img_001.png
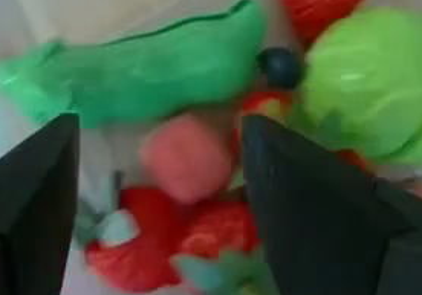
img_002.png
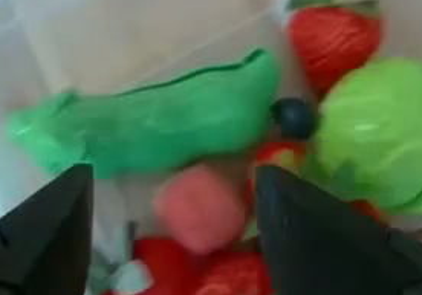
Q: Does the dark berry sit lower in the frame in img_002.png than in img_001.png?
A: Yes
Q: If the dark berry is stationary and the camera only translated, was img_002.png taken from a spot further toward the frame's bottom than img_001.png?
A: No
